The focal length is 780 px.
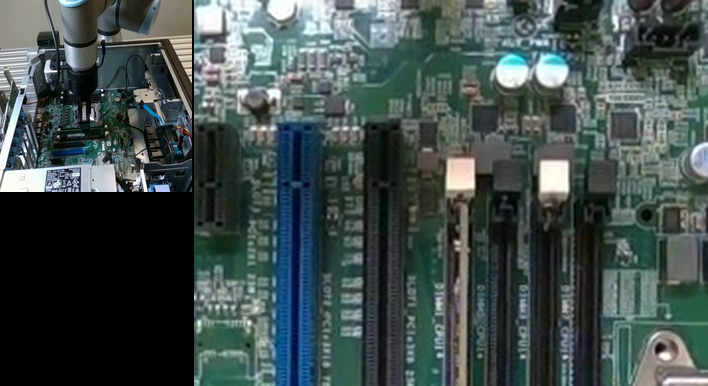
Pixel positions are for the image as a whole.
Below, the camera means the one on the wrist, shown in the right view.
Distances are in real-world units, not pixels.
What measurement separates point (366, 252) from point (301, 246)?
0.016 meters

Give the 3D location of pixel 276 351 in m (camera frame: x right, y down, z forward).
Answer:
(-0.042, 0.037, 0.180)

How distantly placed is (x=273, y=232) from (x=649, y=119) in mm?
95

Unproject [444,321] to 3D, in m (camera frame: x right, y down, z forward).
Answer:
(-0.002, 0.031, 0.187)

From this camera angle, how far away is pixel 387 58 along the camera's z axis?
0.641 ft

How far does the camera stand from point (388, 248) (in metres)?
0.184

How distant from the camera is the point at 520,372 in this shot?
0.610 ft

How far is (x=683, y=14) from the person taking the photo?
0.195 m

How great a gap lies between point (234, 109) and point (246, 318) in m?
0.052

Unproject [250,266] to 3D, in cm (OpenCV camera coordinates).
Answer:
(-5.0, 1.8, 18.9)

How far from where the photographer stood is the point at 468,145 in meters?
0.193

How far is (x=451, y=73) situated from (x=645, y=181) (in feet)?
0.176

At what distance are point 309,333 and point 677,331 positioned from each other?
8.8cm

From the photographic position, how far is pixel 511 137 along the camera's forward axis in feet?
0.633

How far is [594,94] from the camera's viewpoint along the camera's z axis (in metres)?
0.195

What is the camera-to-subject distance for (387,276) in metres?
0.185

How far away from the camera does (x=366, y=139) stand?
184 millimetres

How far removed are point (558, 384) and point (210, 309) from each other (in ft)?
0.286
